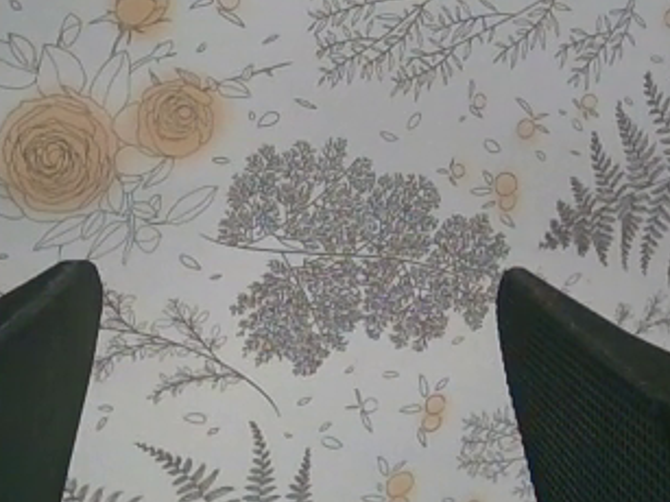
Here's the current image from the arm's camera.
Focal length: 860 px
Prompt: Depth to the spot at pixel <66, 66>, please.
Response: 26.3 centimeters

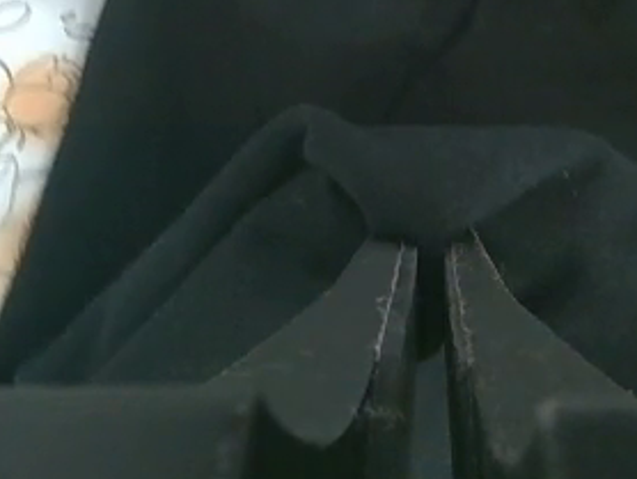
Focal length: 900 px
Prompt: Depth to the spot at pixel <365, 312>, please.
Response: 10.4 centimeters

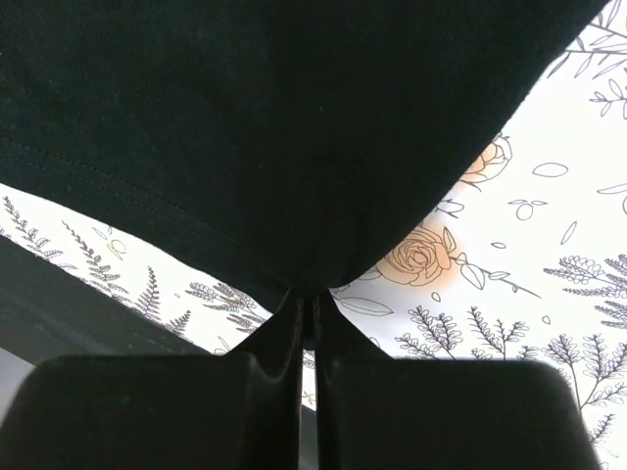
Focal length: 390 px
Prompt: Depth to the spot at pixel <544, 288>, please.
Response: 12.5 centimeters

